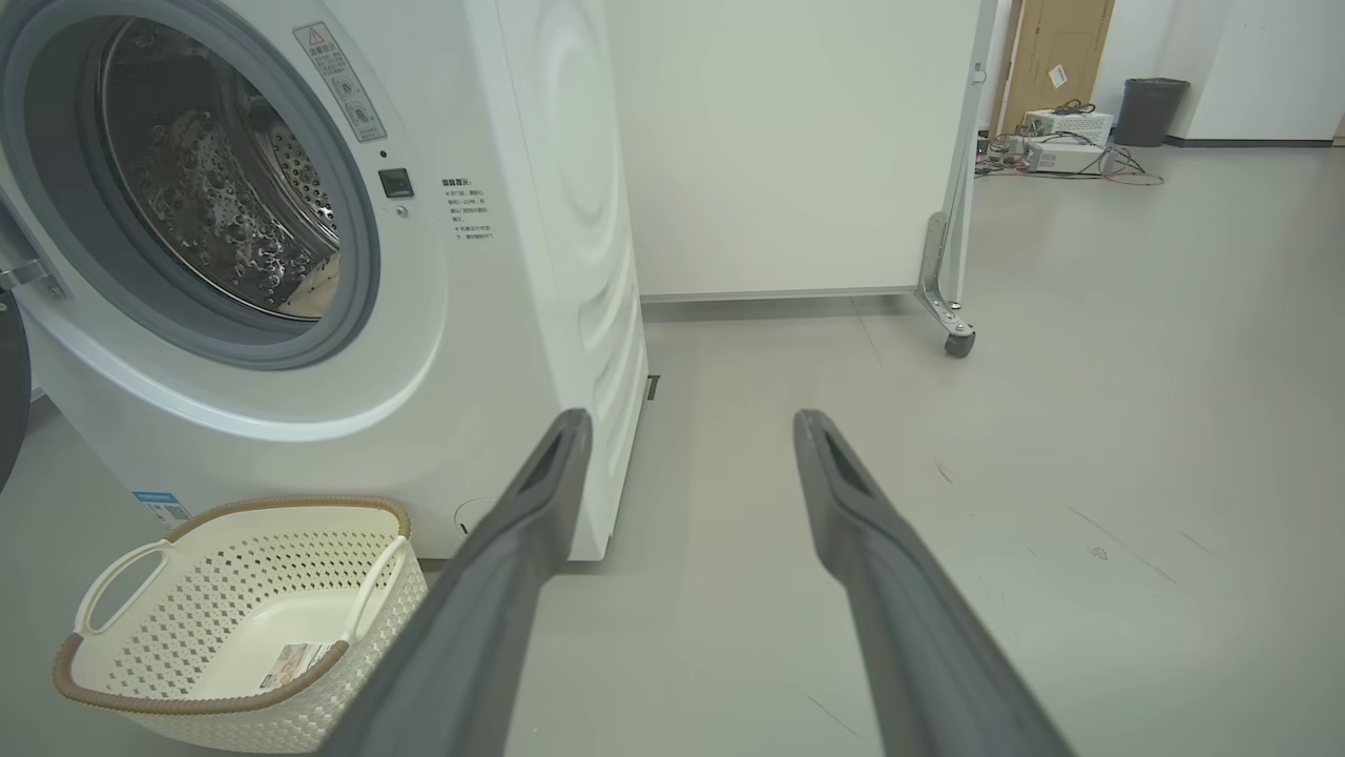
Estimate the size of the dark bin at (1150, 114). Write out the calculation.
True span ~ 29.3 cm
Edges: (1144, 146), (1158, 78)
Span in pixels = sqrt((1158 - 1144)**2 + (146 - 78)**2) = 69 px
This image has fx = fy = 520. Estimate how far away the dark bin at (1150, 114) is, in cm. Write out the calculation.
Depth = focal length * true span / span in pixels = 520 * 29.3 / 69 = 220.8 cm
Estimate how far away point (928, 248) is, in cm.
103.3
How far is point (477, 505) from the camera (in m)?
0.579
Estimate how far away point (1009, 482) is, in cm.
73.5
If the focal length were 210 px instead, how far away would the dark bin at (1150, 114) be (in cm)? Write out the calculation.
Depth = focal length * true span / span in pixels = 210 * 29.3 / 69 = 89.2 cm
